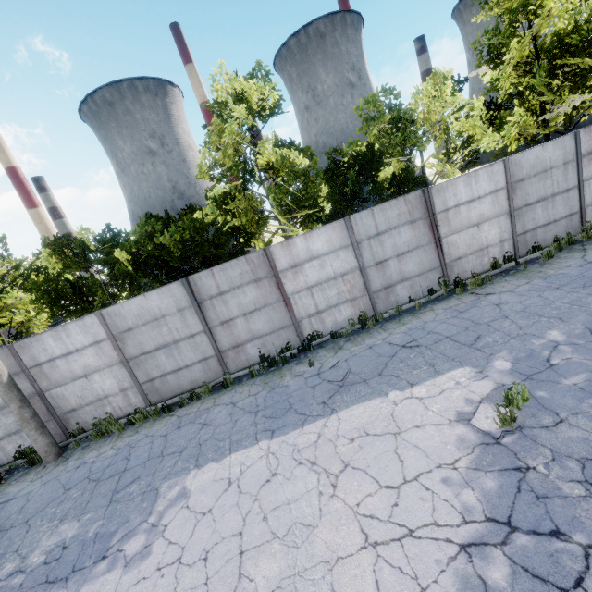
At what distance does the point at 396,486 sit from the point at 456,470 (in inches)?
36.5

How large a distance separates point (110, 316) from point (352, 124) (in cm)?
7846

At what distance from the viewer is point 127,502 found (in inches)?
248

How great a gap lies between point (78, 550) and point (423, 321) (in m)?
9.74

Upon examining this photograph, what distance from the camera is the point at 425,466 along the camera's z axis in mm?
4691

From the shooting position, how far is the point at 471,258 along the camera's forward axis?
10.9 meters

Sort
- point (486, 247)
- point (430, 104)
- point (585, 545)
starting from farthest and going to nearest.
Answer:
1. point (430, 104)
2. point (486, 247)
3. point (585, 545)

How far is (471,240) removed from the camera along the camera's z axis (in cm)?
1073

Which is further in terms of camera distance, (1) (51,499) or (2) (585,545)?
(1) (51,499)

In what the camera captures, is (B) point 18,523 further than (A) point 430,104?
No

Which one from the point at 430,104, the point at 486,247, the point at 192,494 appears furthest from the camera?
the point at 430,104

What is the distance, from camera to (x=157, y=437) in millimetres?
8312

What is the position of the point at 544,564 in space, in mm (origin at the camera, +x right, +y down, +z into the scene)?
(2658, 2876, 3168)

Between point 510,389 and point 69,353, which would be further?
point 69,353

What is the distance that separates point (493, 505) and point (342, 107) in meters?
84.3

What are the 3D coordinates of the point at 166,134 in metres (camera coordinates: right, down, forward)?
(-30.08, -37.63, 69.00)

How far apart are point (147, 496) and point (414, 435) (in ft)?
18.5

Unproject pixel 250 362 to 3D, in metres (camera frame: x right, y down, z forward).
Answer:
(-1.64, 2.36, 10.57)

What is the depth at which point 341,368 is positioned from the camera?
8305 millimetres

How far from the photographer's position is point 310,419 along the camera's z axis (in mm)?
6754

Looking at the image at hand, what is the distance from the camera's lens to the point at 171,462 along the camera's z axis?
704cm

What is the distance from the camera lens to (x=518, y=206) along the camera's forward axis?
10734 mm

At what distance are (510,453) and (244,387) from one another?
690 cm
